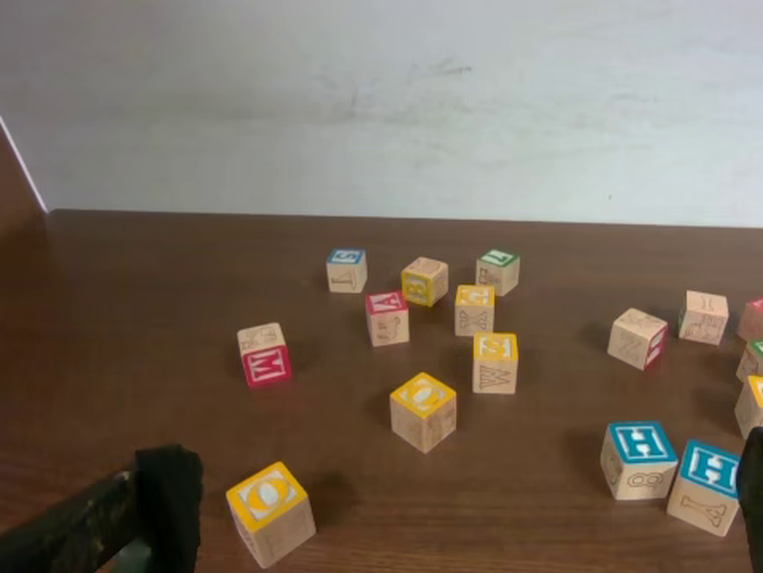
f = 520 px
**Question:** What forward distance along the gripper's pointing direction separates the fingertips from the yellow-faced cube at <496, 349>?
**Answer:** Around 0.232 m forward.

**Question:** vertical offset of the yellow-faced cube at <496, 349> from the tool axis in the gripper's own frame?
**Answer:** The gripper should go 0.123 m down.

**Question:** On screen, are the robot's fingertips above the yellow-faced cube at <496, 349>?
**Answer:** No.

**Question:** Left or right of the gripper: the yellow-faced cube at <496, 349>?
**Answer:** Right!

